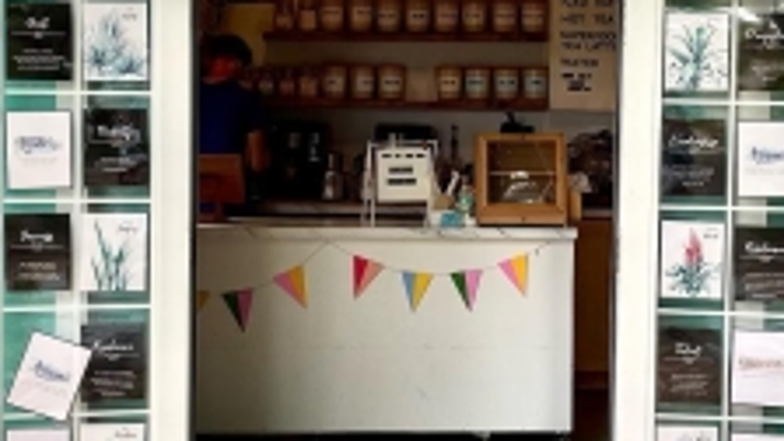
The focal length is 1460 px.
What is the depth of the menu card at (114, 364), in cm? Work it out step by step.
Edges: (114, 320), (114, 407)
Physical size ≈ 30.5 cm
Size in the image = 407 - 320 = 87 px
Depth = focal length × physical size / size in the image = 1460 × 30.5 / 87 = 511.8 cm
